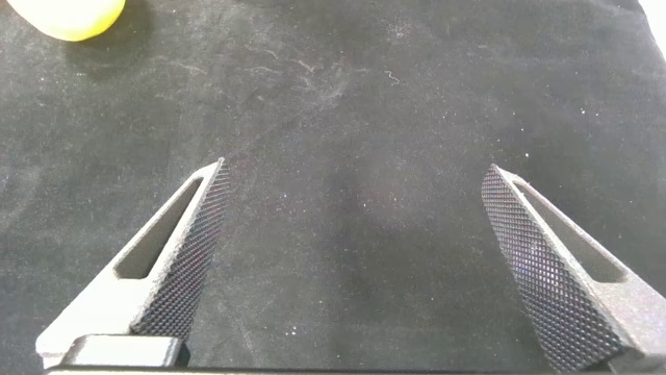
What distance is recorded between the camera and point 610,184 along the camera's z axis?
212 millimetres

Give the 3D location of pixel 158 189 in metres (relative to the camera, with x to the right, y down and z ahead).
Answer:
(-0.109, -0.001, 0.214)

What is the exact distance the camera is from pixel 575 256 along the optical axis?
0.089 metres

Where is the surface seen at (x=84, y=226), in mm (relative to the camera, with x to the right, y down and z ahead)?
(-151, 22, 205)

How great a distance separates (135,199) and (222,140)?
65 mm

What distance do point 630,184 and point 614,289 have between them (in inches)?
7.21

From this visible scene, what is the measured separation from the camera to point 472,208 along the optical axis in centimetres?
20.7

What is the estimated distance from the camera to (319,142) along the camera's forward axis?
0.225 m

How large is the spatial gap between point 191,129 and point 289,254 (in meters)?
0.110

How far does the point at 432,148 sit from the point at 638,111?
149mm

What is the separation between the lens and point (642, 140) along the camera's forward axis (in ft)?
0.733

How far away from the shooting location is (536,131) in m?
0.226

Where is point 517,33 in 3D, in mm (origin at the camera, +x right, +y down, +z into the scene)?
(145, -121, 259)

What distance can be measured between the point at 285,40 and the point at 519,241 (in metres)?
0.222

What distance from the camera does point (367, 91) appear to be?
0.240 m

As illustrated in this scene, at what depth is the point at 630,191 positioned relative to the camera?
0.210 metres

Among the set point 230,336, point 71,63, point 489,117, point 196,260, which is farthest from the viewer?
point 71,63

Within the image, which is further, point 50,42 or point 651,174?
point 50,42

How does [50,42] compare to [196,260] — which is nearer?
[196,260]

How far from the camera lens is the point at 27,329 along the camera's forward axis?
18.4cm

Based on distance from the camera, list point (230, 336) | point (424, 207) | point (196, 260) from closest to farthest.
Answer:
point (196, 260)
point (230, 336)
point (424, 207)

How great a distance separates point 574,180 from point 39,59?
389 mm

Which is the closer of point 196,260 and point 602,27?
point 196,260
